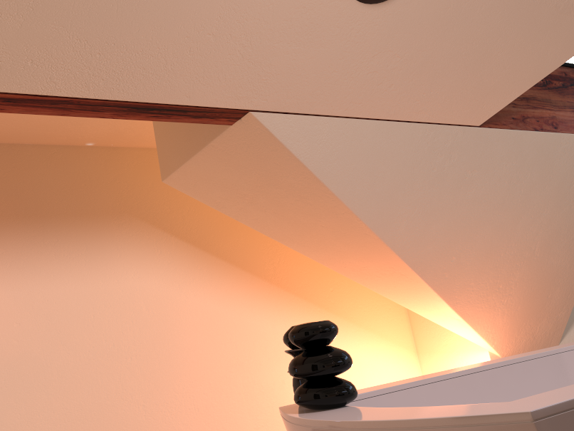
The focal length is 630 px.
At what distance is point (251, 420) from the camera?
3179 millimetres

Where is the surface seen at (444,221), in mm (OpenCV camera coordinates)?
(680, 25, 2735)

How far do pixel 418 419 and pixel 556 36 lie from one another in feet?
5.99

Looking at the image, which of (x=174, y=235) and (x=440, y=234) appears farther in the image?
(x=174, y=235)

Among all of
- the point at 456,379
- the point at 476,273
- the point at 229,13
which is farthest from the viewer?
the point at 476,273

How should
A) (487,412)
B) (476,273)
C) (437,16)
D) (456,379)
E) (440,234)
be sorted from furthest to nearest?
(476,273), (440,234), (437,16), (456,379), (487,412)

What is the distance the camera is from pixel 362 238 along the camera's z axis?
2.61 meters

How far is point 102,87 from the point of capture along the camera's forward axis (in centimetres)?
175

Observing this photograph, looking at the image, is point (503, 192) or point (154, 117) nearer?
point (154, 117)

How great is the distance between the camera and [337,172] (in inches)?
91.3

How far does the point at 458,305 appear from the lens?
303 cm

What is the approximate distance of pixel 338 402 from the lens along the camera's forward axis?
1444 mm

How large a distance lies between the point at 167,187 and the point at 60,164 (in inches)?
21.6

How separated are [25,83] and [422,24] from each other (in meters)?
1.24

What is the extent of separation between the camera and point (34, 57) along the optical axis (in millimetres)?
1602

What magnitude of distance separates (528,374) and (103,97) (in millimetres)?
1583

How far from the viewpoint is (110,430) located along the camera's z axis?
2.82 metres

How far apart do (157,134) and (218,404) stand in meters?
1.37

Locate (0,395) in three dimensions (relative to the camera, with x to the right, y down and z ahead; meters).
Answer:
(-1.21, 0.75, 2.62)

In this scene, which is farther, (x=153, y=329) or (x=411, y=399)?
(x=153, y=329)

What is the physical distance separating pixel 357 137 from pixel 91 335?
5.04 ft

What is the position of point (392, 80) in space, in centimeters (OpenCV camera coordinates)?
(37, -47, 221)

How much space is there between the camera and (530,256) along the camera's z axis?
3.18m
